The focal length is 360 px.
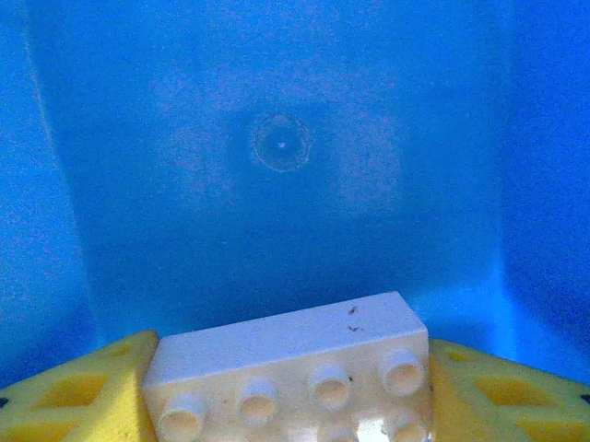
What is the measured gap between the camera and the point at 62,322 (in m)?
0.096

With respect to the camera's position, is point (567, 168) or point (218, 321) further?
point (218, 321)

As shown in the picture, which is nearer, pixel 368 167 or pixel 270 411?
pixel 270 411

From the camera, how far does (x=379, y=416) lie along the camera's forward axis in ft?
0.252

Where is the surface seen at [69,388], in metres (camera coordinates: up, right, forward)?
(-0.031, -0.041, 0.067)

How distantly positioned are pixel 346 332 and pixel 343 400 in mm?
13

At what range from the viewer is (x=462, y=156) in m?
0.101

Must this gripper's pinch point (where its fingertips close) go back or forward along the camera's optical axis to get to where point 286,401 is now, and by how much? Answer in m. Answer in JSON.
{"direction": "back", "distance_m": 0.018}

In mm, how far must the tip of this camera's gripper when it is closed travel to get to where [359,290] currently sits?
30

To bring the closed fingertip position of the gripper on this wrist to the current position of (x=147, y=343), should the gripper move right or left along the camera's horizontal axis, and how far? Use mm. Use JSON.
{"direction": "left", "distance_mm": 34}

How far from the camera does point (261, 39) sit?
9.4cm

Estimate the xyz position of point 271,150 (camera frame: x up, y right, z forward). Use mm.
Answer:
(20, -5, 100)

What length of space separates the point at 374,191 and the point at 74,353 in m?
0.095

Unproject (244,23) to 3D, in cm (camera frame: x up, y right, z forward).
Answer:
(5.2, -1.2, 9.3)

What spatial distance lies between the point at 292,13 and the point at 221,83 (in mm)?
26

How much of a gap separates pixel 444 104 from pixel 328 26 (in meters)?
0.038

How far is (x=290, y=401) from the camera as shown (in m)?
0.075

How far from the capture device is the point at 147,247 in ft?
0.342

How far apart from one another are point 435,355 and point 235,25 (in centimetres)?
9.4

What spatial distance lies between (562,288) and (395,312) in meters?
0.043

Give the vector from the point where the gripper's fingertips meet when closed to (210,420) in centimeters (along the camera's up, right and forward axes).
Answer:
(-0.6, -1.7, -1.8)

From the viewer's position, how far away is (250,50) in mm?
95

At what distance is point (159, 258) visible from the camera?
0.105 m

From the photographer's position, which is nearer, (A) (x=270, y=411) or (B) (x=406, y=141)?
(A) (x=270, y=411)

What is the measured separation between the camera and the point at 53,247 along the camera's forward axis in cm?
9.5
